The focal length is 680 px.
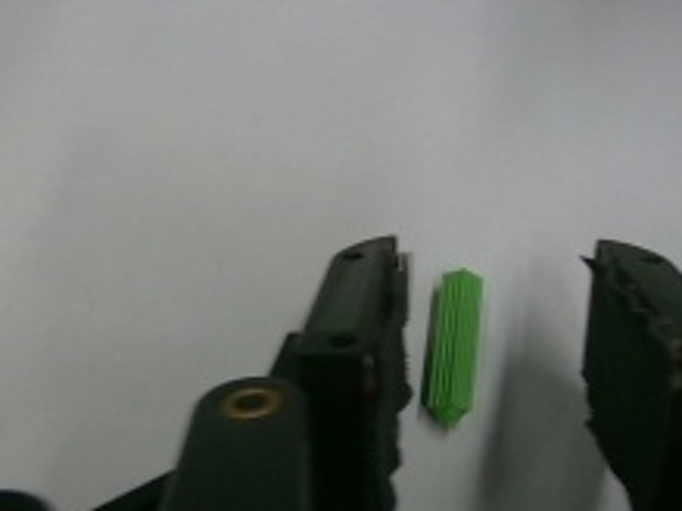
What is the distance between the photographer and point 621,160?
131mm

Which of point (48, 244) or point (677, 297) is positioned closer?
point (677, 297)

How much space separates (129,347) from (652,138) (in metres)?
0.108

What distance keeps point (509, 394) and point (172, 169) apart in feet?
0.246

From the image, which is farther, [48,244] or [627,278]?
[48,244]

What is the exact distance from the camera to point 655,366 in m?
0.069

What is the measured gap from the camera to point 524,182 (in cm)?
13.0

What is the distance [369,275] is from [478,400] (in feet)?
0.114

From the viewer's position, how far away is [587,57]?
0.146m

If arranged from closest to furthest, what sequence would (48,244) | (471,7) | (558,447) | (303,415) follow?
(303,415)
(558,447)
(48,244)
(471,7)

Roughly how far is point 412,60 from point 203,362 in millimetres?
78

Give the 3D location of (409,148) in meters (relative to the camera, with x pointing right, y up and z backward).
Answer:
(0.014, 0.021, -0.135)

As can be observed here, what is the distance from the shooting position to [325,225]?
0.126 meters

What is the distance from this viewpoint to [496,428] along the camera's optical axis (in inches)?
4.16

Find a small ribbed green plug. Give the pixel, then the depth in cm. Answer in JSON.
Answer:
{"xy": [453, 347], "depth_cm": 10.9}

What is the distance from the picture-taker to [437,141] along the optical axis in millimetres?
135

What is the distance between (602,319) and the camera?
8.6cm

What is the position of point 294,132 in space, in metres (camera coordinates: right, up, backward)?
(-0.009, 0.024, -0.137)
